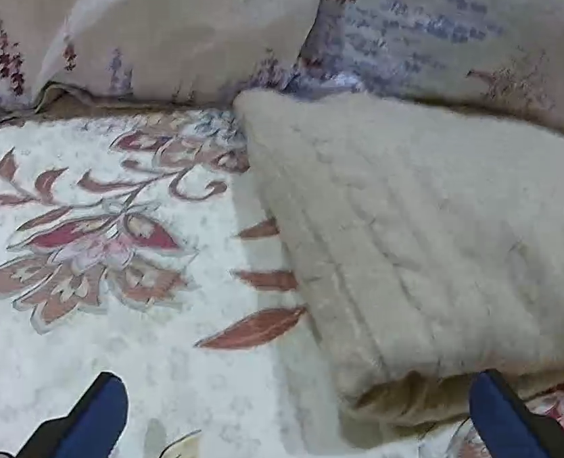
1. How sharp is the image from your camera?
Somewhat soft and grainy
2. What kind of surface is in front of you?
A white fabric with a floral pattern
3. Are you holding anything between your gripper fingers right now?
No, nothing is gripped between the fingers.
4. Tell me how far into the scene the floral bedspread near column 30, row 293 sits, measured from the camera. Tell me briefly.
That's 16.2 centimetres.
5. What is the depth value of the spot at column 329, row 73? Tell me briefly.
Roughly 34.7 centimetres.
